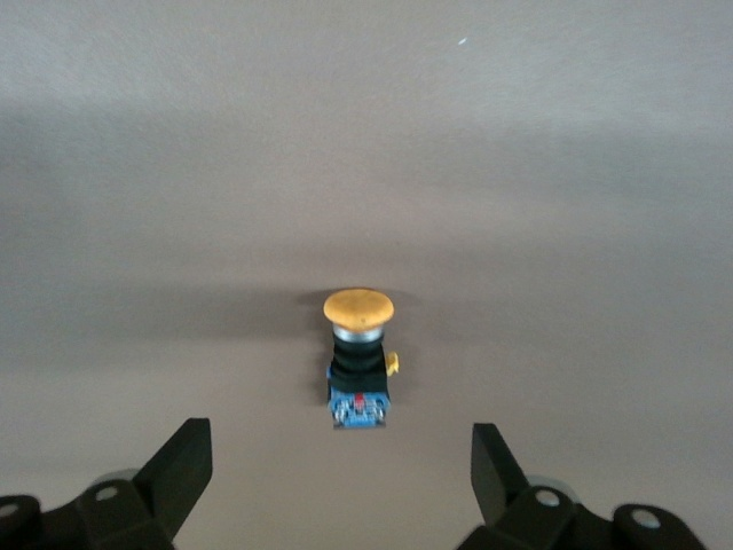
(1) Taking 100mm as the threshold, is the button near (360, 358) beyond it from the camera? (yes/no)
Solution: yes
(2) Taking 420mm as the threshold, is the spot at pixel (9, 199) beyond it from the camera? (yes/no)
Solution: no
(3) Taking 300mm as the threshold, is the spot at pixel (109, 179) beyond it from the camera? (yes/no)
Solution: no
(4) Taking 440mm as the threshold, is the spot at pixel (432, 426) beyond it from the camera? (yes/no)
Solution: no
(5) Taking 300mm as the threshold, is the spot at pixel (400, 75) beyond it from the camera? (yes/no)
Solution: no
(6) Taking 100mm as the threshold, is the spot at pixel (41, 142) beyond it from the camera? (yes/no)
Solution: yes
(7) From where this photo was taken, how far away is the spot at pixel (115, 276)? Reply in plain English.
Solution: I'd say 250mm.
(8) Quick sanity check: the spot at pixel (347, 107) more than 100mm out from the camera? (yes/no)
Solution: yes
